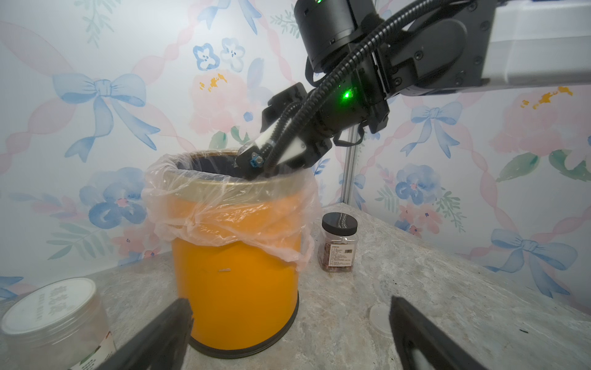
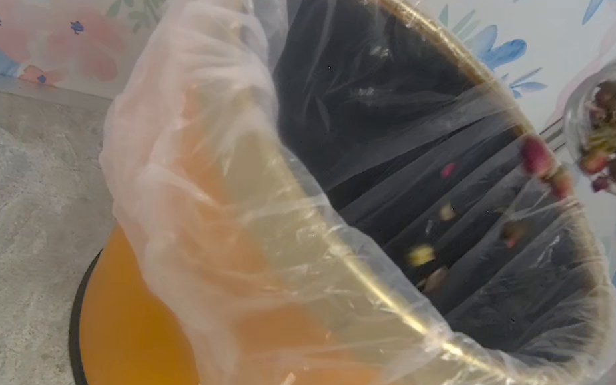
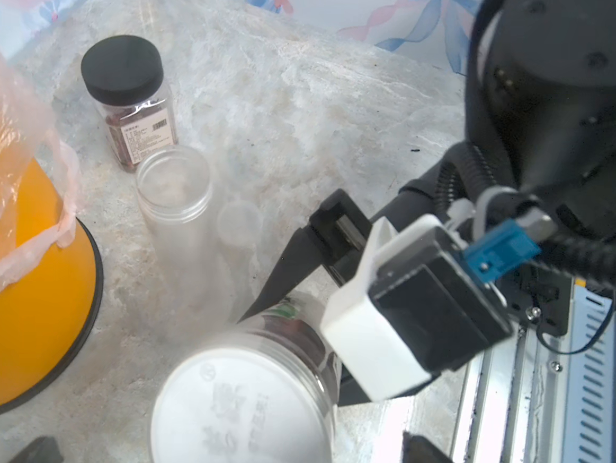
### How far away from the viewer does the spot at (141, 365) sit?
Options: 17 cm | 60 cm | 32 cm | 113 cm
32 cm

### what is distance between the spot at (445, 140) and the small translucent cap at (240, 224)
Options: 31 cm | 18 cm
31 cm

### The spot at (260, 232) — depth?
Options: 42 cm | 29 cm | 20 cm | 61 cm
42 cm

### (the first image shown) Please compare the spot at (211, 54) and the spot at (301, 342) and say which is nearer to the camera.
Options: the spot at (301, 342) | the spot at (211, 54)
the spot at (301, 342)

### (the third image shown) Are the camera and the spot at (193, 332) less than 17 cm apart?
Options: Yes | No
No

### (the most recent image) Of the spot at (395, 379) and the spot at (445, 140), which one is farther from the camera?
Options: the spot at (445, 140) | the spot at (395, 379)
the spot at (445, 140)

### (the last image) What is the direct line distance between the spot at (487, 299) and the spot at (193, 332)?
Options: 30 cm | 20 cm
30 cm

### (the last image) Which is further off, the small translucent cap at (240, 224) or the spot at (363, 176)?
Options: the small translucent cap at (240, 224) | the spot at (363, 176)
the spot at (363, 176)

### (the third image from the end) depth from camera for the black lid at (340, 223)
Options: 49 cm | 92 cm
49 cm

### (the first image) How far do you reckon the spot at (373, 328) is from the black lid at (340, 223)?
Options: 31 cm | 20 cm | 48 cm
20 cm

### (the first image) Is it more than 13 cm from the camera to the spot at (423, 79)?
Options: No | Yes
Yes

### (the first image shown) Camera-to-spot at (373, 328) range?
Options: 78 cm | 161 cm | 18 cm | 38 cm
38 cm

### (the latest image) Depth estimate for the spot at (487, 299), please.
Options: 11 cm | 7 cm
11 cm

